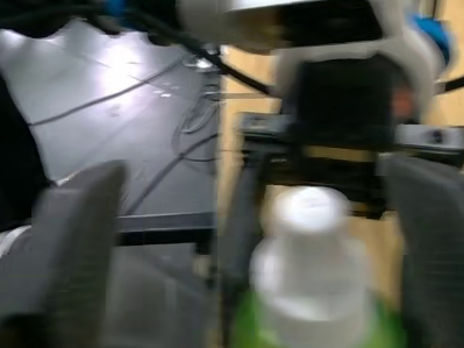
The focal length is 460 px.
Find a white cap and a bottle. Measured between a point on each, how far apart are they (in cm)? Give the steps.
White cap: at (308, 269), depth ≈ 10.2 cm
Bottle: at (316, 340), depth ≈ 10.5 cm
Gap across the image ≈ 1.8 cm
Depth gap = 10.5 - 10.2 = 0.3 cm
Distance = √(gap across the image² + depth gap²) = √(1.8² + 0.3²) = 1.8 cm
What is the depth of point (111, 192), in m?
0.099
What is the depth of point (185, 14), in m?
0.220
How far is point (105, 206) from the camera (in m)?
0.093
